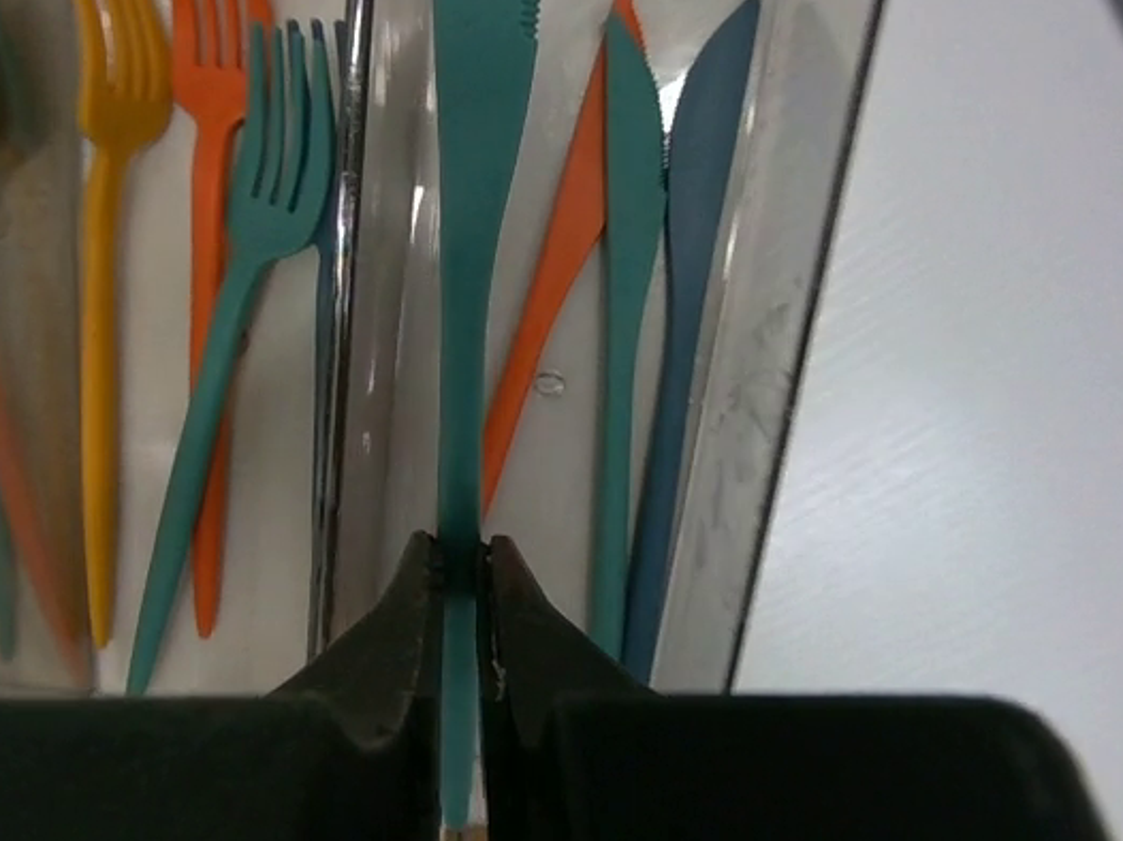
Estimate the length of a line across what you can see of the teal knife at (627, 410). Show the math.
Real size ≈ 14.2 cm
Edge pixels: (620, 650), (638, 46)
Size in pixels = √((638 - 620)² + (650 - 46)²) = 604 px
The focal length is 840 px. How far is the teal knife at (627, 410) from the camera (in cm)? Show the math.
Depth = focal length × real size / size in pixels = 840 × 14.2 / 604 = 19.7 cm
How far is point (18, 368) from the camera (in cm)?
20.4
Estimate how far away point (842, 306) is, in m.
0.19
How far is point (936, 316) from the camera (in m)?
0.19
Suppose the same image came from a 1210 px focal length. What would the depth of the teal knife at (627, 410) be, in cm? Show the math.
Depth = focal length × real size / size in pixels = 1210 × 14.2 / 604 = 28.4 cm
